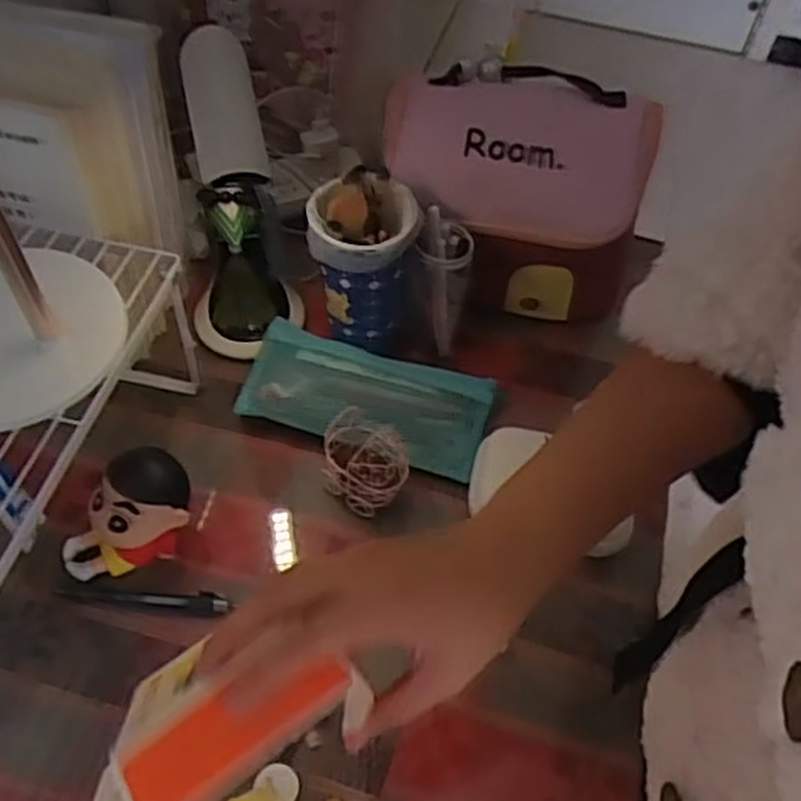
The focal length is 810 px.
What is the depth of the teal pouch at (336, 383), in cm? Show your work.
Edges: (252, 363), (483, 433)
Physical size across the line of sight ≈ 20.6 cm
Apparent size = sqrt((483 - 252)^2 + (433 - 363)^2) = 241 px
Distance = focal length * physical size / apparent size = 810 * 20.6 / 241 = 69.2 cm
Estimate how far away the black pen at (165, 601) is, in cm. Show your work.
Edges: (61, 589), (232, 608)
Physical size across the line of sight ≈ 12.6 cm
Apparent size = sqrt((232 - 61)^2 + (608 - 589)^2) = 172 px
Distance = focal length * physical size / apparent size = 810 * 12.6 / 172 = 59.3 cm
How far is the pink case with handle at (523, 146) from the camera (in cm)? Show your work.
Edges: (384, 122), (649, 178)
Physical size across the line of sight ≈ 22.8 cm
Apparent size = sqrt((649 - 384)^2 + (178 - 122)^2) = 271 px
Distance = focal length * physical size / apparent size = 810 * 22.8 / 271 = 68.1 cm
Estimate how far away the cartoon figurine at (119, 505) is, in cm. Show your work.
Edges: (157, 447), (84, 581)
Physical size across the line of sight ≈ 11.1 cm
Apparent size = sqrt((157 - 84)^2 + (581 - 447)^2) = 153 px
Distance = focal length * physical size / apparent size = 810 * 11.1 / 153 = 58.8 cm
